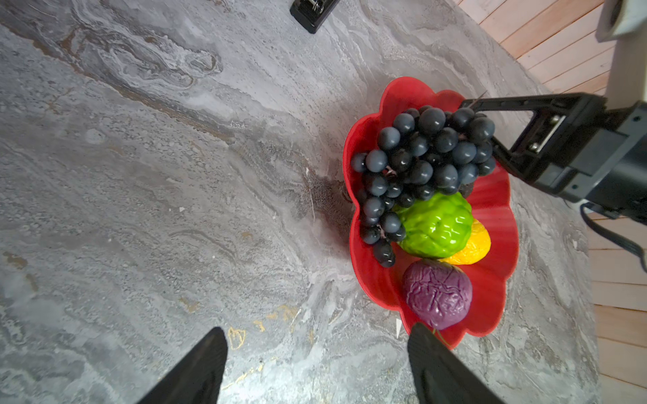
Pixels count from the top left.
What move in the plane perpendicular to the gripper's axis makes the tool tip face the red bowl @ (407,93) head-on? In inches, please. 3.7 inches right and 3.2 inches up
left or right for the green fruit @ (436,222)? right
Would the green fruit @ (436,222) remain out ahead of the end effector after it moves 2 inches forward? yes
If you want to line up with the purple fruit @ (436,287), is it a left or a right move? right
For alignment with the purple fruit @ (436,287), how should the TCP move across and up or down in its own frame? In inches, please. 4.0 inches right and 2.1 inches down
